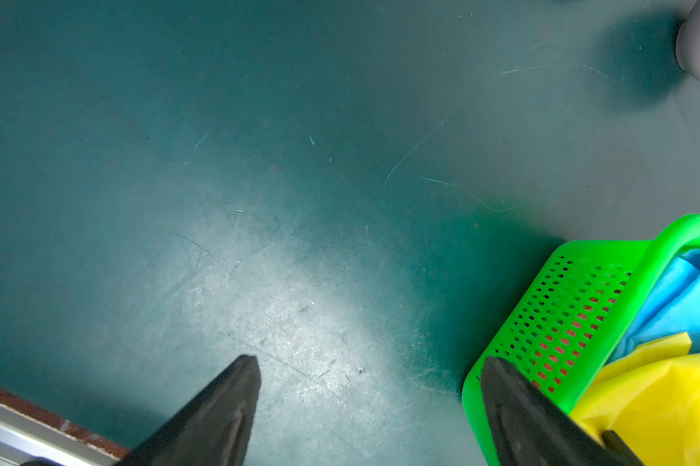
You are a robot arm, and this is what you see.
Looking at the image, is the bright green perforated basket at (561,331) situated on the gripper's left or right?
Confirmed: right.

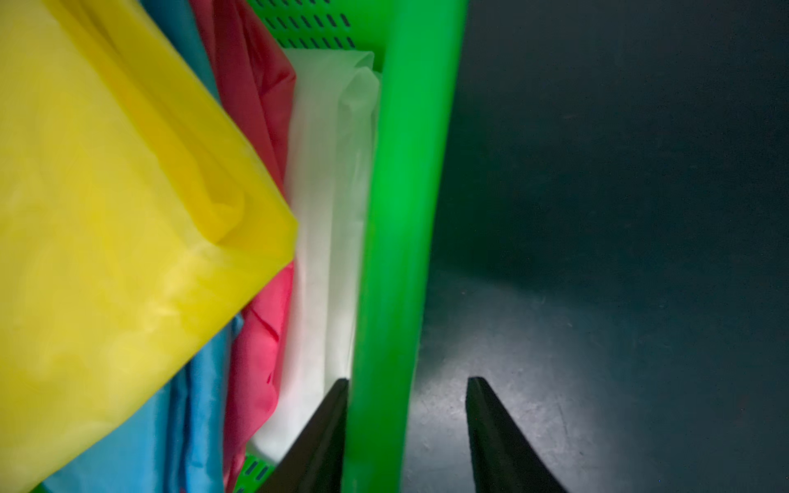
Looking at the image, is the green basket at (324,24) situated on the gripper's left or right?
Confirmed: left.

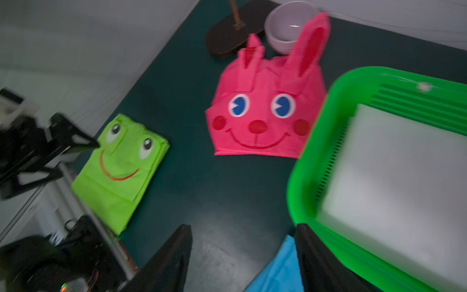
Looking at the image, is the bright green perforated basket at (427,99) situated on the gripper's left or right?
Confirmed: right.

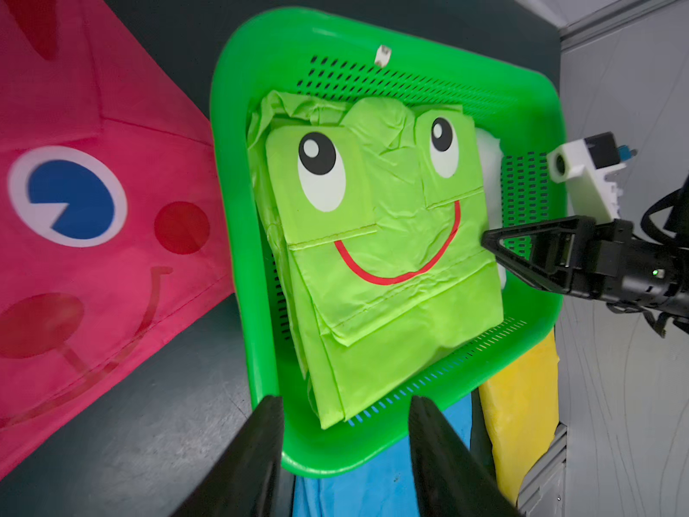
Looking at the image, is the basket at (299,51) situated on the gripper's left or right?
Confirmed: left.

